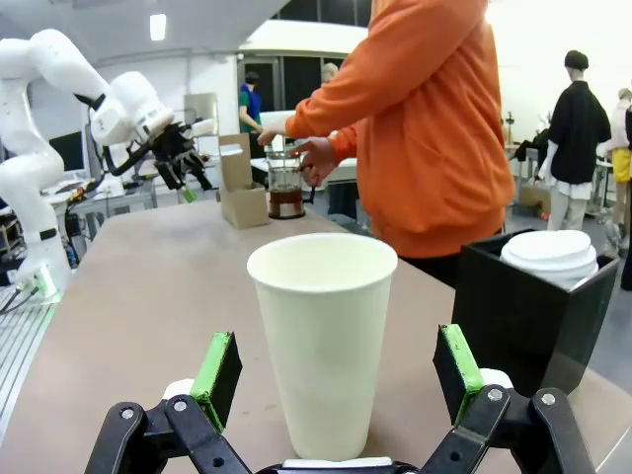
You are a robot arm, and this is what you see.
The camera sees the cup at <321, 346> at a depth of 18.5 cm.
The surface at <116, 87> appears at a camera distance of 67.1 cm.
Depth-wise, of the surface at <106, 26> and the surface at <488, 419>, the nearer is the surface at <488, 419>.
